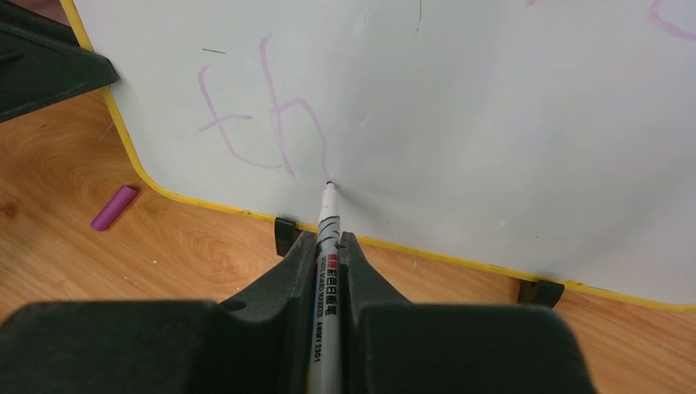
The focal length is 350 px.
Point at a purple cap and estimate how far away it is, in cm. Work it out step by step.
Location: (126, 193)
Endpoints: (96, 229), (131, 188)
Size in pixels = √((131 − 96)² + (229 − 188)²) = 54 px
Actual size ≈ 4.1 cm
Distance = focal length × actual size ÷ size in pixels = 350 × 4.1 ÷ 54 = 26.6 cm
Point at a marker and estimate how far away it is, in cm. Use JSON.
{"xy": [325, 353], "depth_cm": 8.4}
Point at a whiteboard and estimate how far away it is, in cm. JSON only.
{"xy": [492, 116], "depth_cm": 14.8}
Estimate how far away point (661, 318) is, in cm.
21.6
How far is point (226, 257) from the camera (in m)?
0.26
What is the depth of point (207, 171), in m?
0.21
